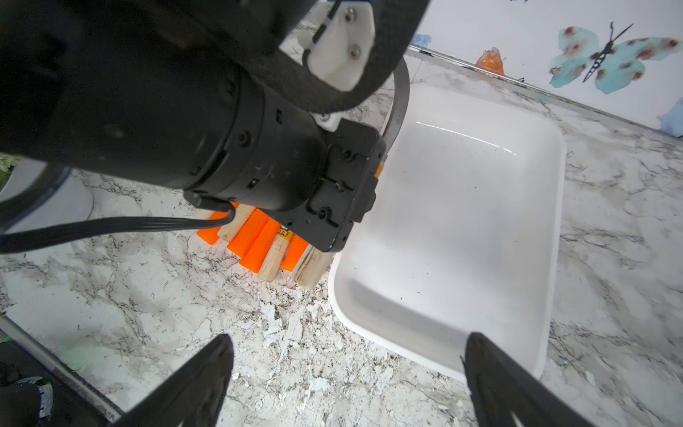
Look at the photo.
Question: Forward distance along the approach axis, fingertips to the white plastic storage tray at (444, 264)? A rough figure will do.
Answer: 9 inches

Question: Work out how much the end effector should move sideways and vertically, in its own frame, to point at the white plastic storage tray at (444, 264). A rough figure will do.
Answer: right: 6 inches / down: 5 inches

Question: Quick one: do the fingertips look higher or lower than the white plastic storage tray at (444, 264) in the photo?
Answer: lower

